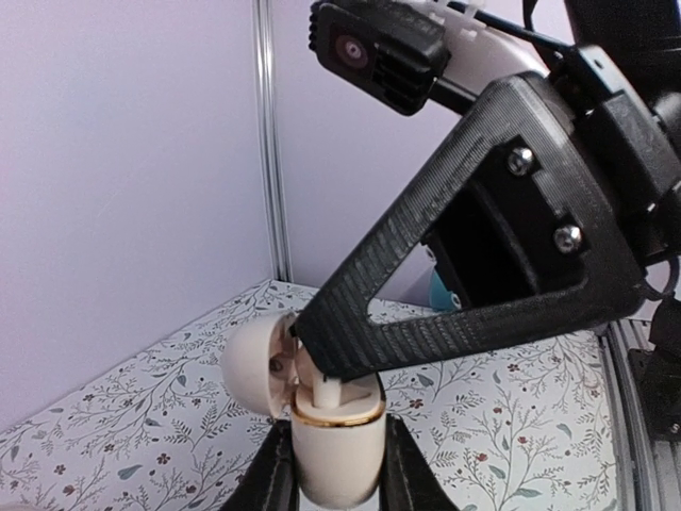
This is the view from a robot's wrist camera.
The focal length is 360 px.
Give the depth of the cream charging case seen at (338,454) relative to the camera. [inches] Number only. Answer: 2.6
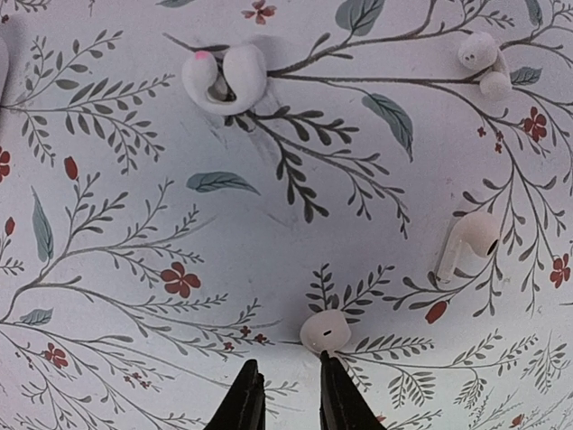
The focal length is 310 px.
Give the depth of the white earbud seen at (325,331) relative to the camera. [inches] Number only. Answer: 4.4
